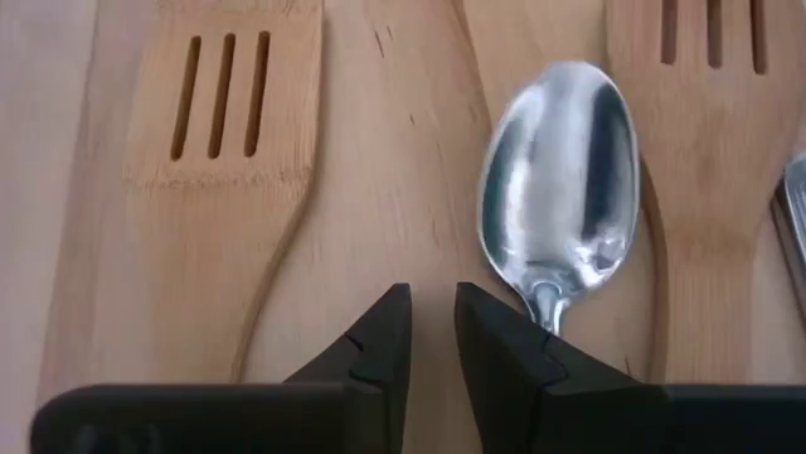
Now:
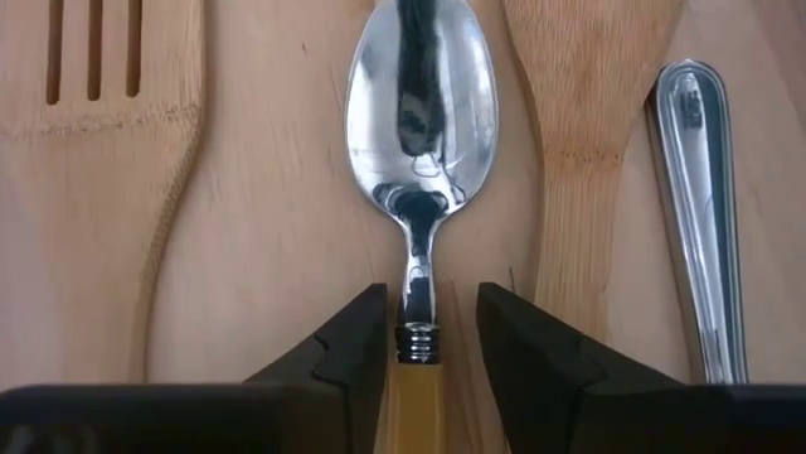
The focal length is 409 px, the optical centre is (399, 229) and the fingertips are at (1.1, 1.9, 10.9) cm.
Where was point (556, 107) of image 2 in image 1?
[677, 190]
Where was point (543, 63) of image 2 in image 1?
[660, 145]
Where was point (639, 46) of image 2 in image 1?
[765, 135]
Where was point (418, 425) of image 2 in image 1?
out of view
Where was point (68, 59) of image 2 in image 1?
[194, 121]
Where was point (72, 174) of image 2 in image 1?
[183, 228]
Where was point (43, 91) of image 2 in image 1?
[168, 148]
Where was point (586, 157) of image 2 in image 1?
[713, 244]
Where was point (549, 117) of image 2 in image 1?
[670, 200]
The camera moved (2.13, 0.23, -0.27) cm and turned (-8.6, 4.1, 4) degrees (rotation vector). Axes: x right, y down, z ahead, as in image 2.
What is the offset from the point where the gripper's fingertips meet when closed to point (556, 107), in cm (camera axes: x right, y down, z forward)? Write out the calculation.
Match in image 1: (677, 190)
Lens distortion: small
Without the rotation = (677, 190) rotated by (8.6, -4.1, -4) degrees = (638, 112)
Disparity in x = 638 − 556 = 82 px
Pixels from centre = 638 − 399 = 239 px
Depth = (focal length × move right − pixels from centre × move ahead) / disparity = (409 × 2.13 − 239 × (-0.27)) / 82 = (871.17 − (-64.53)) / 82 = 935.7 / 82 = 11.4 cm
Right of the camera = (x − centre x) × depth / focal length = (556 − 399) × 11.4 / 409 = 4.4 cm
Down from the camera = (y − centre y) × depth / focal length = (107 − 229) × 11.4 / 409 = -3.4 cm
Offset = (right, down, depth) − fingertips = (4.4, -3.4, 11.4) − (1.1, 1.9, 10.9) = (3.3, -5.3, 0.5) cm
Would closing now pinch that exact spot? no
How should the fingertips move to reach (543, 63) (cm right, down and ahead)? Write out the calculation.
Match in image 1: (660, 145)
Lens distortion: small
Without the rotation = (660, 145) rotated by (8.6, -4.1, -4) degrees = (623, 66)
Disparity in x = 623 − 543 = 80 px
Pixels from centre = 623 − 399 = 224 px
Depth = (focal length × move right − pixels from centre × move ahead) / disparity = (409 × 2.13 − 224 × (-0.27)) / 80 = (871.17 − (-60.48)) / 80 = 931.65 / 80 = 11.6 cm
Right of the camera = (x − centre x) × depth / focal length = (543 − 399) × 11.6 / 409 = 4.1 cm
Down from the camera = (y − centre y) × depth / focal length = (63 − 229) × 11.6 / 409 = -4.7 cm
Offset = (right, down, depth) − fingertips = (4.1, -4.7, 11.6) − (1.1, 1.9, 10.9) = (3.0, -6.6, 0.7) cm
Would closing now pinch that exact spot? no
